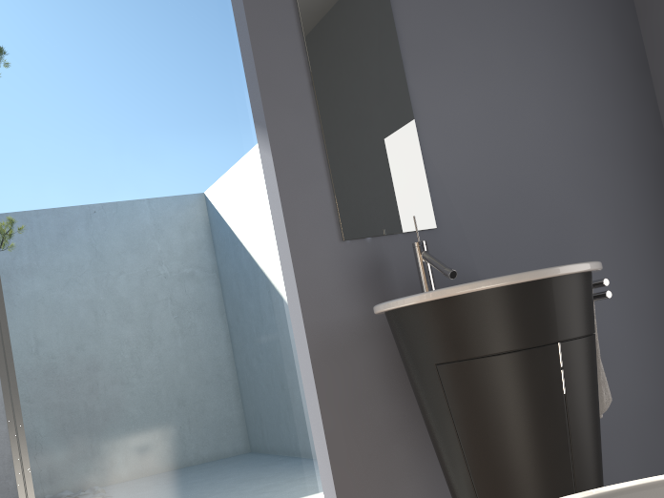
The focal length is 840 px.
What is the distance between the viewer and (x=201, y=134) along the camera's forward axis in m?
2.73

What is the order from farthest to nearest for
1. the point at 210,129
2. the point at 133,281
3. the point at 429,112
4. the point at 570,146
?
the point at 570,146
the point at 429,112
the point at 210,129
the point at 133,281

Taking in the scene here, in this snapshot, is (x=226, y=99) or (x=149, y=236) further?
(x=226, y=99)

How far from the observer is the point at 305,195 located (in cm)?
271

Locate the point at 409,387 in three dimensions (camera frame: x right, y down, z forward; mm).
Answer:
(252, 451, 2737)

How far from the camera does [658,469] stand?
3.09 m

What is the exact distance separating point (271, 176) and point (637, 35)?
1.70 m

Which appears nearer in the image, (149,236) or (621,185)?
(149,236)

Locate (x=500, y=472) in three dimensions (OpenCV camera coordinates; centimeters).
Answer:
(43, 58, 218)

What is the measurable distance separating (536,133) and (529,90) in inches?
6.5

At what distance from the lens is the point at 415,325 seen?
2.25 meters

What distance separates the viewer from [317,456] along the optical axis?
8.73ft

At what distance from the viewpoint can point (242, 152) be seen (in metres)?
2.78

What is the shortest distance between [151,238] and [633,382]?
1817 millimetres

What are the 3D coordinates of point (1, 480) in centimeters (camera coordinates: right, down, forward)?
(-304, 213, 758)

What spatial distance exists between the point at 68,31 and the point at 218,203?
0.71 metres

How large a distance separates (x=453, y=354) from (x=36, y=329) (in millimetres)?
1192

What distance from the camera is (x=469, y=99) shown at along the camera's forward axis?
10.0ft

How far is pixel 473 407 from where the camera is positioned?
219 centimetres

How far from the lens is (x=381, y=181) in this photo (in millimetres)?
2825

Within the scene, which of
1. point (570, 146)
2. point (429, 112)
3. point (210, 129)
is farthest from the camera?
point (570, 146)

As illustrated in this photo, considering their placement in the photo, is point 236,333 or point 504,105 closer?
point 236,333

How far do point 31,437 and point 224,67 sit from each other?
1.32m
